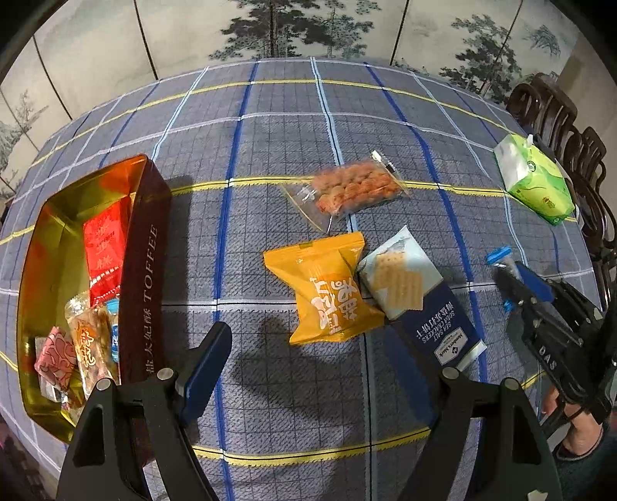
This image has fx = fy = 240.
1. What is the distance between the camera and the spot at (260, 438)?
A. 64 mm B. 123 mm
B
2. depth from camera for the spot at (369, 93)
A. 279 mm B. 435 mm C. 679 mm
A
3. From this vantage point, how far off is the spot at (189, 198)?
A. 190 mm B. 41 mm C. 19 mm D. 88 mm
A
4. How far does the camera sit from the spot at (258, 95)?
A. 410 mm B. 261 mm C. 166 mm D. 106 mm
B
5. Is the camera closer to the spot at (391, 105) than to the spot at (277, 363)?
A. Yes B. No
B
